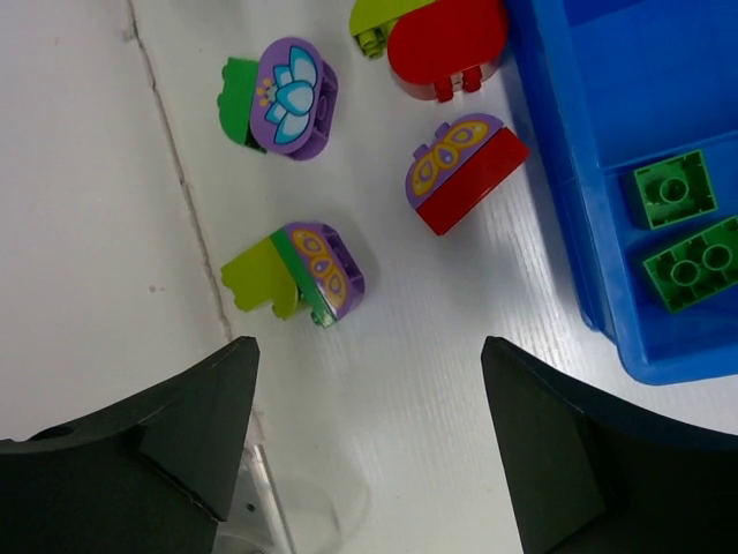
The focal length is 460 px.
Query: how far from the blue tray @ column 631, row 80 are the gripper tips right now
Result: 210 mm
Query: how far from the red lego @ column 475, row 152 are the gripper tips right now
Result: 135 mm
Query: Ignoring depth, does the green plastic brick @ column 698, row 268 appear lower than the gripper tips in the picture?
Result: no
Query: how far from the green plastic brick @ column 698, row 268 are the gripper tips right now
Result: 181 mm
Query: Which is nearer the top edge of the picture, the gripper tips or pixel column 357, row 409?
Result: the gripper tips
